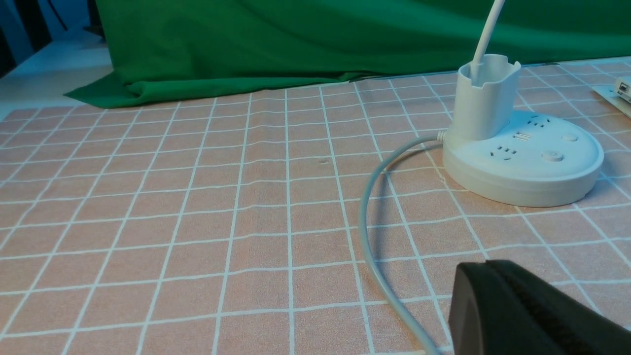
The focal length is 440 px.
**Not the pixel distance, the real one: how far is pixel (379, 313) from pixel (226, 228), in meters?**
0.15 m

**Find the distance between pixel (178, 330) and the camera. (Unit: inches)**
11 in

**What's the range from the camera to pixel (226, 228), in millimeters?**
373 mm

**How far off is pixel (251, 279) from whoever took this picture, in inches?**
13 in

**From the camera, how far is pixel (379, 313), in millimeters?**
289 mm

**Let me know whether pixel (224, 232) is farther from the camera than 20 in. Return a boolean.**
False

